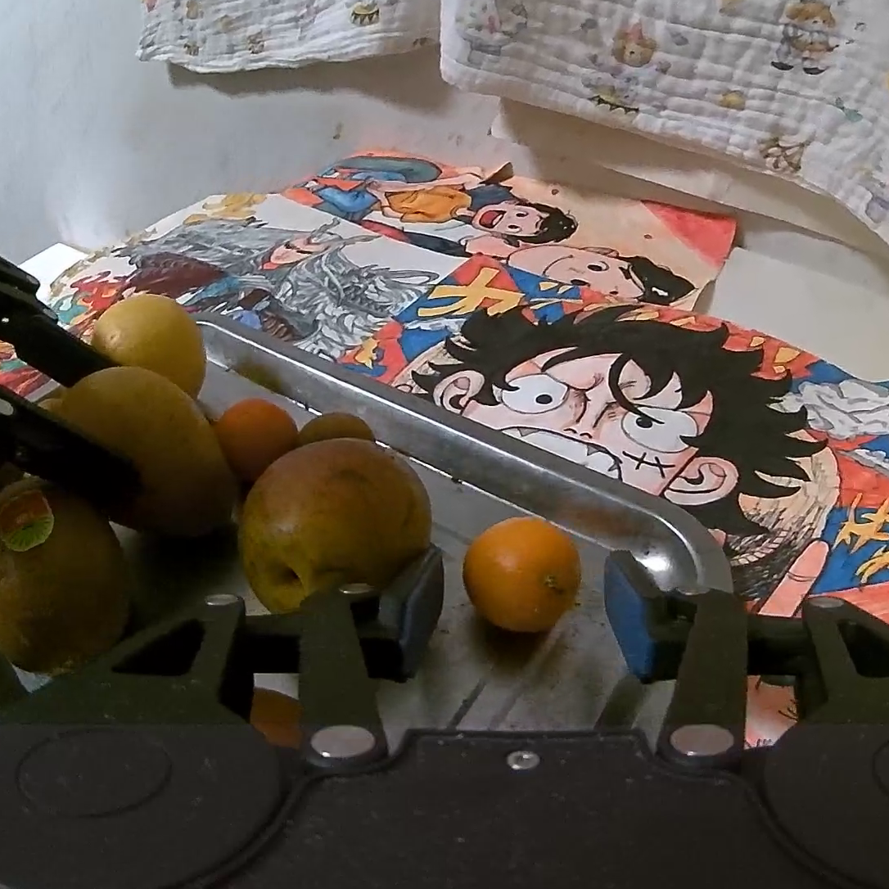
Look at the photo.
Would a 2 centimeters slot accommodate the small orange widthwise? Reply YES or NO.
NO
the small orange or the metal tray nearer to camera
the small orange
